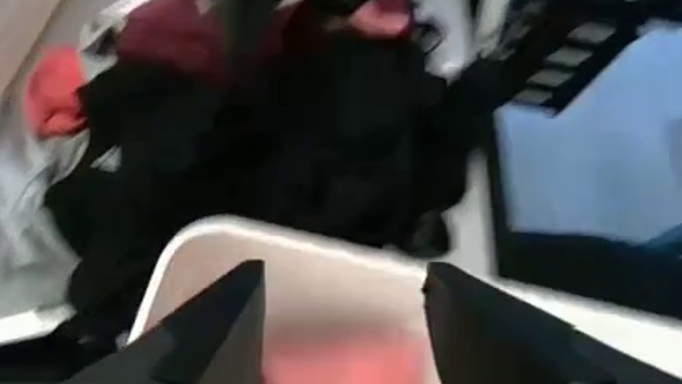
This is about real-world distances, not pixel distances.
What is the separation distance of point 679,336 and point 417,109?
0.818 ft

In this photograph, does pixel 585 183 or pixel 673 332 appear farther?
pixel 585 183

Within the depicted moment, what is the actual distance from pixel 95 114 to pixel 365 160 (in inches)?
8.04

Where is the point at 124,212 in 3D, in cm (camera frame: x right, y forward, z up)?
(-14.8, 34.6, -1.4)

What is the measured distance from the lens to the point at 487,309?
0.082m

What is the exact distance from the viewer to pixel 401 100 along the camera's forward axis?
42.1 cm

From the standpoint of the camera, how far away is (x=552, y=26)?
0.701 metres

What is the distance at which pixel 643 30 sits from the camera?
68.8cm

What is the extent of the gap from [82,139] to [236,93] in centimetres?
13.9

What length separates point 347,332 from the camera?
259mm

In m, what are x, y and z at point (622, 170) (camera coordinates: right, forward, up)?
(0.804, 1.609, 0.063)

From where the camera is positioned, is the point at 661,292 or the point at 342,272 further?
the point at 661,292

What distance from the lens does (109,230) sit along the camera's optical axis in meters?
0.341

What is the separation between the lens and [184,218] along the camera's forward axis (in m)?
0.363

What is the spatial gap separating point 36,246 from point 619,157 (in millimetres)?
1651

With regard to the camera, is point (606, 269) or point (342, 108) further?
point (606, 269)

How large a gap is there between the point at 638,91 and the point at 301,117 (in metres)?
1.728

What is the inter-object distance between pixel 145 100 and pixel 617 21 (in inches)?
23.14

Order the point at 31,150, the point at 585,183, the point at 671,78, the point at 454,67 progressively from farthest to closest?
the point at 671,78, the point at 585,183, the point at 454,67, the point at 31,150

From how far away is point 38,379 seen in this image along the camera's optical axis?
0.320 m

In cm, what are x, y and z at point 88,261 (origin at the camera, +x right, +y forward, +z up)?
(-16.9, 33.6, -4.6)

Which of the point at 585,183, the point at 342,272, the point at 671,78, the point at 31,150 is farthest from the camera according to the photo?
the point at 671,78

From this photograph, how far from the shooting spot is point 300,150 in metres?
0.395
